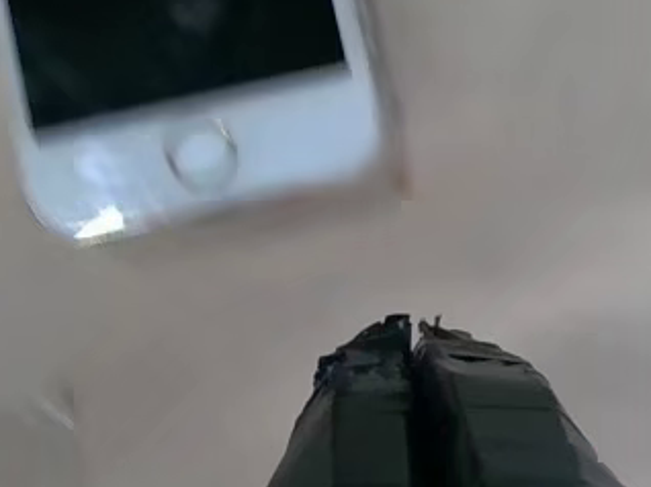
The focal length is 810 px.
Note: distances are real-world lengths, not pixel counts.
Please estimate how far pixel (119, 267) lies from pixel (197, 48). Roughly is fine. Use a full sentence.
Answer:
Pixel (197, 48) lies at a distance from pixel (119, 267) of about 4 centimeters.
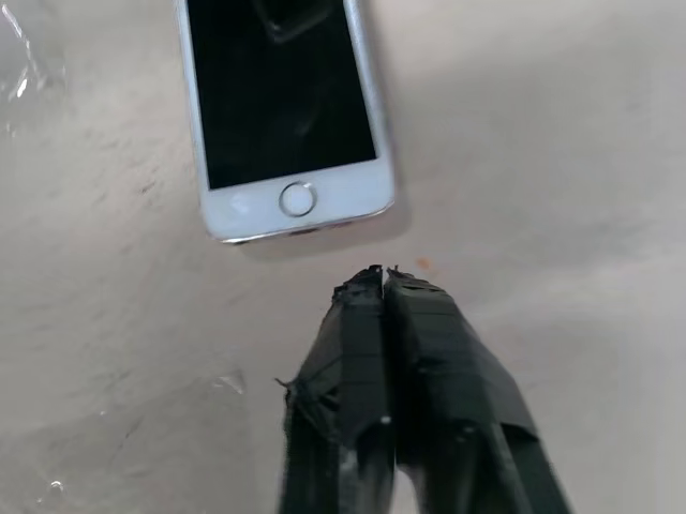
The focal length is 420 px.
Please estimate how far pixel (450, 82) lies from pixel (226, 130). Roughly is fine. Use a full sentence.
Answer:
Pixel (226, 130) lies at a distance from pixel (450, 82) of about 7 centimeters.
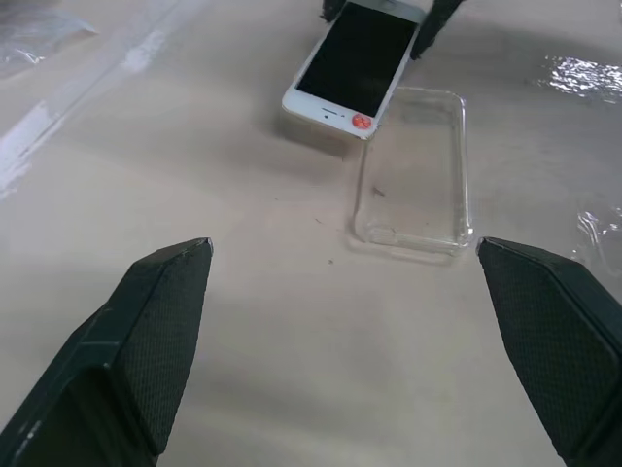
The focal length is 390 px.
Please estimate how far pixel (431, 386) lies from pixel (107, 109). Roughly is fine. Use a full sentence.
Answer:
Pixel (107, 109) lies at a distance from pixel (431, 386) of about 24 centimeters.
